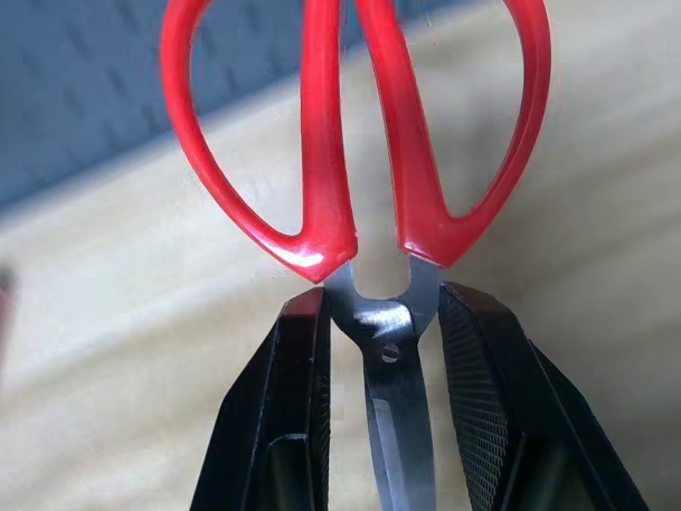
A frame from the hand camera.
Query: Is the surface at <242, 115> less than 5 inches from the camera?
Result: No
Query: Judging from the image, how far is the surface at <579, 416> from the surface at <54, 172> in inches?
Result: 12.4 inches
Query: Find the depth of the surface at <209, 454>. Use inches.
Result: 2.5 inches
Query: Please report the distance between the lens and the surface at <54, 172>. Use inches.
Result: 11.0 inches
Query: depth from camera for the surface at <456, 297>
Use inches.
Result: 3.5 inches
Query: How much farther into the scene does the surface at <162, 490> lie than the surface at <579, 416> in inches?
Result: 4.2 inches
